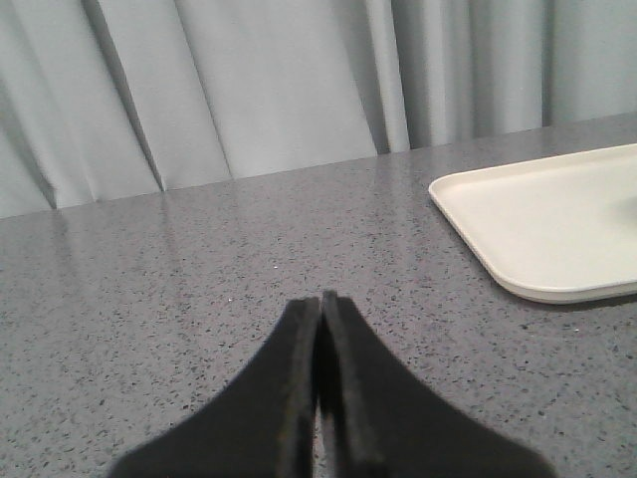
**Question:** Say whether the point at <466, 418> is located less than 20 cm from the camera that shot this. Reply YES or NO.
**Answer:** YES

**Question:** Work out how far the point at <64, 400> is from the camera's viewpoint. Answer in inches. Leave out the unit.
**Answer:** 10.3

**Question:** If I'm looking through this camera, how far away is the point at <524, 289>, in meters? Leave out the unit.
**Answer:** 0.270

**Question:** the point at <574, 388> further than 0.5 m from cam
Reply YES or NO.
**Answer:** NO

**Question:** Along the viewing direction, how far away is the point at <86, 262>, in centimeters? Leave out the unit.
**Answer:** 44.6

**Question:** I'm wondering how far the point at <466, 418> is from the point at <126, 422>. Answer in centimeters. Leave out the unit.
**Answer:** 21.8

